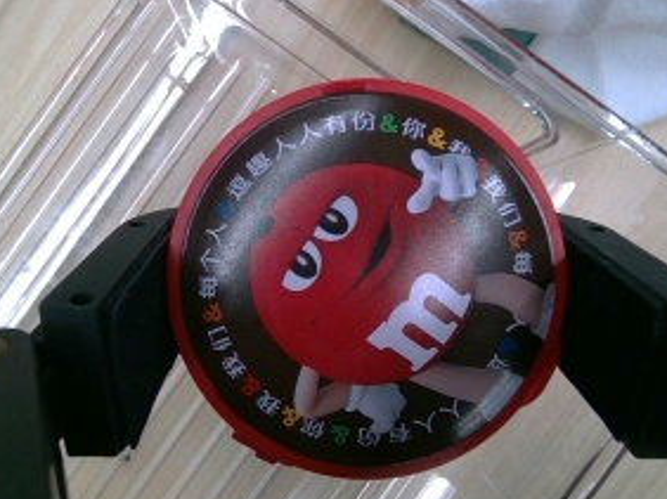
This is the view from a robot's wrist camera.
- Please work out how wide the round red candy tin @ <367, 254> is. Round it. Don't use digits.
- six centimetres
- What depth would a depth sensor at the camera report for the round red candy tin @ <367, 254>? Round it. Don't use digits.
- eight centimetres
